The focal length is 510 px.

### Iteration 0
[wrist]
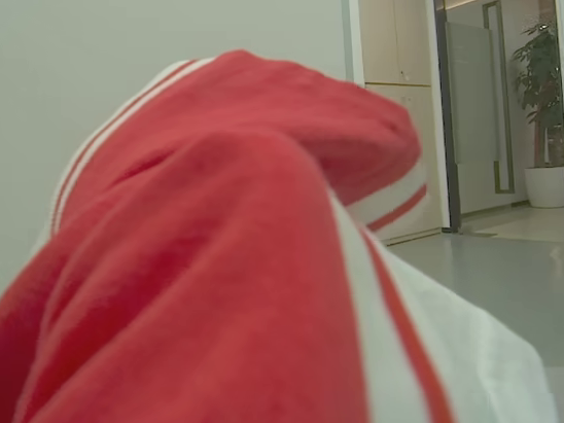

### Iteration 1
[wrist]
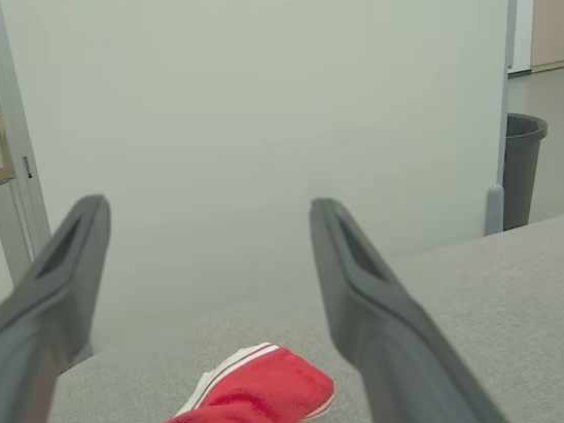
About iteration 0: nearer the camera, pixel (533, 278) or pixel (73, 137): pixel (73, 137)
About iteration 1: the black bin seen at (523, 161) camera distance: 1311 mm
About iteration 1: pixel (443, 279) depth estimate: 583 mm
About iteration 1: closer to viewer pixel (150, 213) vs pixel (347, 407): pixel (347, 407)
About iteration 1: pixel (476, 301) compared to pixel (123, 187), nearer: pixel (476, 301)
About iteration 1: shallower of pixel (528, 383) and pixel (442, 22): pixel (528, 383)
